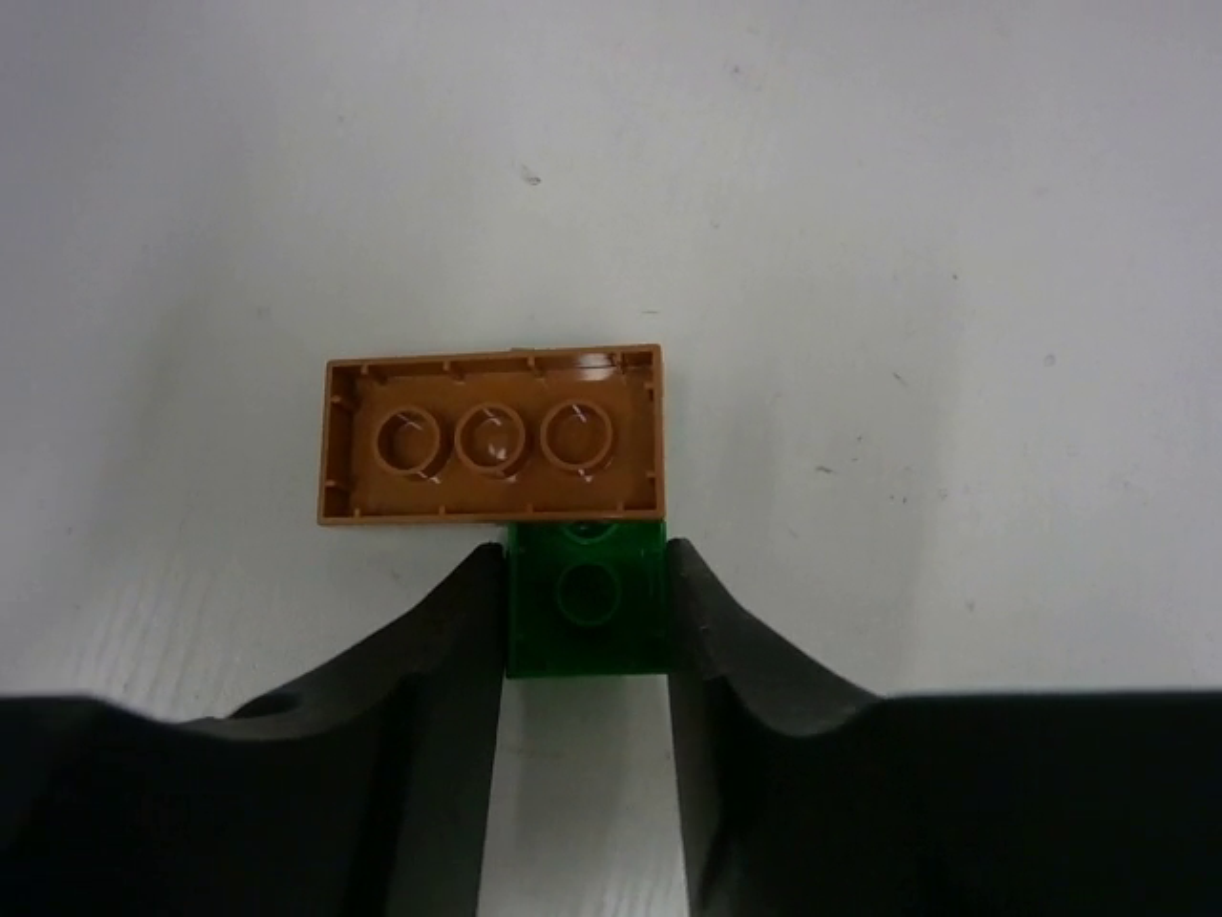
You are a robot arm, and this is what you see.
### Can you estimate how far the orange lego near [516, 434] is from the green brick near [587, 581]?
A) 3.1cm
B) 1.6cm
A

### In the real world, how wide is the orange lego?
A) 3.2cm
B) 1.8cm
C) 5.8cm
A

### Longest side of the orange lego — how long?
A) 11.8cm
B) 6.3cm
B

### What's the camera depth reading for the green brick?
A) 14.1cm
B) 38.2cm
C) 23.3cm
A

